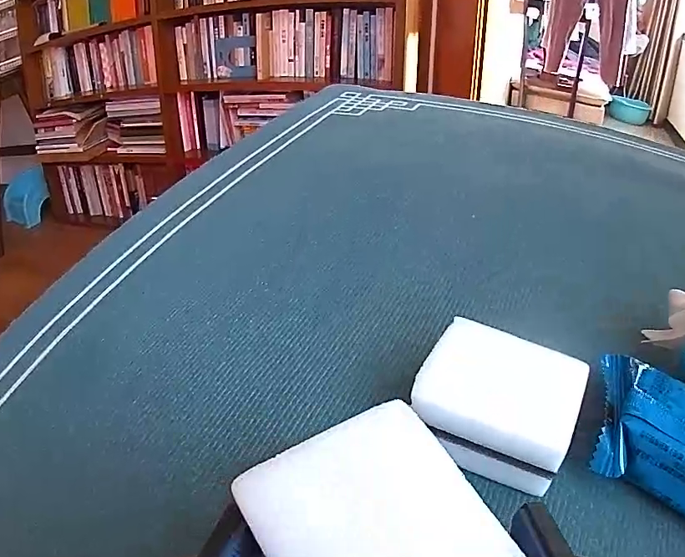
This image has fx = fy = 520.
How far off is the spot at pixel 254,68 from whoever took this picture? [mm]
Answer:
1459 mm from the camera.
How far back from the lens is the spot at pixel 565,267? [mm]
Answer:
It's roughly 256 mm from the lens.
The spot at pixel 515,494 vs the spot at pixel 180,104: is the first one nearer the camera? Reply YES or NO.
Answer:
YES
How far off is the spot at pixel 401,441 from whoever took this picture? [mm]
Answer:
I'd say 107 mm.
I'd like the distance from the camera to the spot at pixel 332,154. [mm]
Answer:
I'd estimate 387 mm.
What's the as-the-crow-flies distance from the spot at pixel 514,119 to the spot at pixel 332,154? [mm]
Answer:
Looks like 191 mm.
360 mm: is the spot at pixel 514,119 farther than that from the camera? Reply YES or NO.
Answer:
YES
Any idea how far the spot at pixel 180,104 is from the spot at pixel 515,494? [mm]
Answer:
My estimate is 1696 mm.
